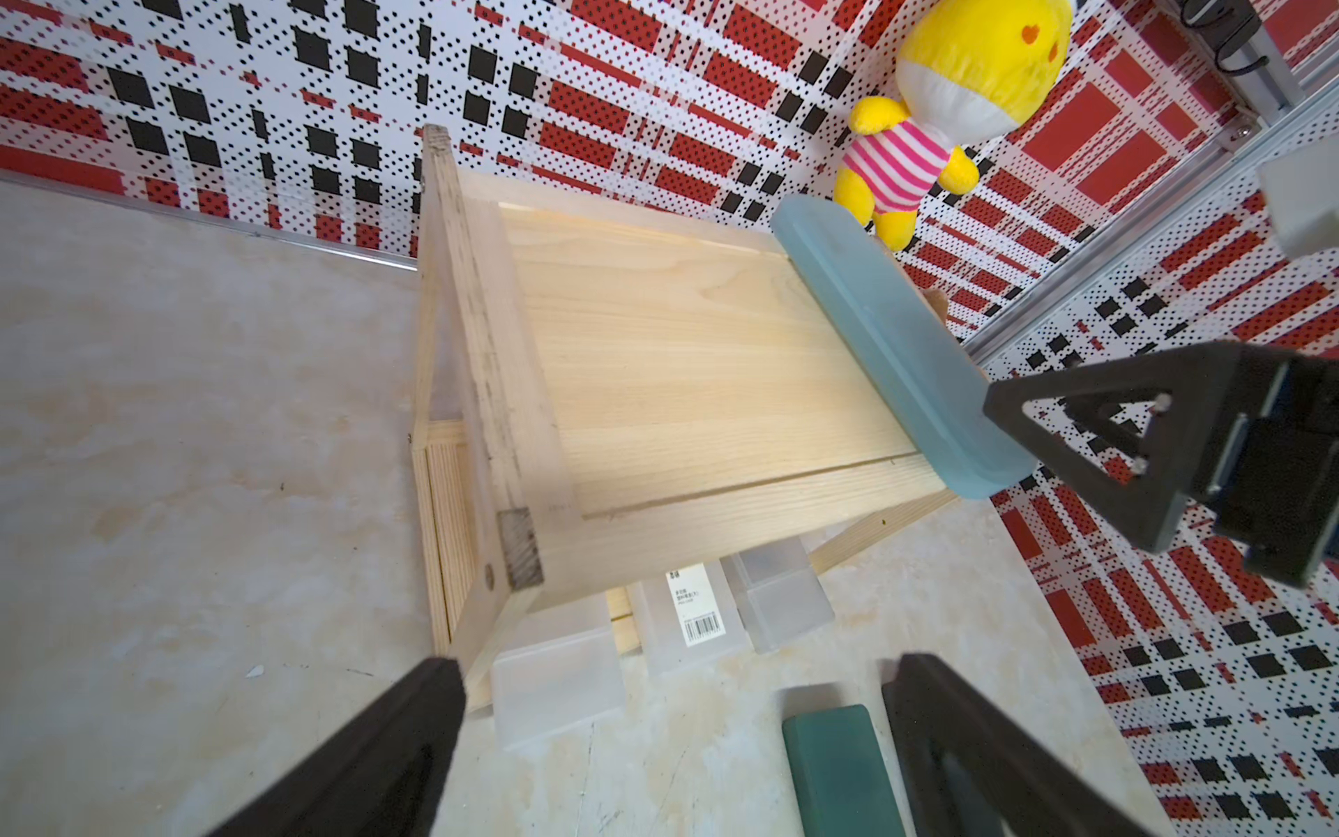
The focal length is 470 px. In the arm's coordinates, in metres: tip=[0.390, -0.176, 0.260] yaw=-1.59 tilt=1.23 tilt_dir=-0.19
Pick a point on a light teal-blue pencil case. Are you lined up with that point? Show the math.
Light teal-blue pencil case: at (892, 347)
Going straight down, the gripper lands at: (484, 790)
Error right in the picture ≈ 0.145 m
Error up in the picture ≈ 0.179 m
Picture right, in the arm's axes = (cos(yaw), sin(yaw)) = (cos(-1.59), sin(-1.59)) = (-0.019, -1.000)
Picture up, in the arm's axes = (-sin(yaw), cos(yaw)) = (1.000, -0.019)
Move = error right × picture right + error up × picture up = 0.145 × (-0.019, -1.000) + 0.179 × (1.000, -0.019) = (0.176, -0.148) m
Goal = tip + move = (0.390, -0.176) + (0.176, -0.148) = (0.566, -0.324) m
Length of the move = √(0.176² + (-0.148)²) = 0.230 m
Lined up (within 0.02 m)? 0.230 ≥ 0.02, so no
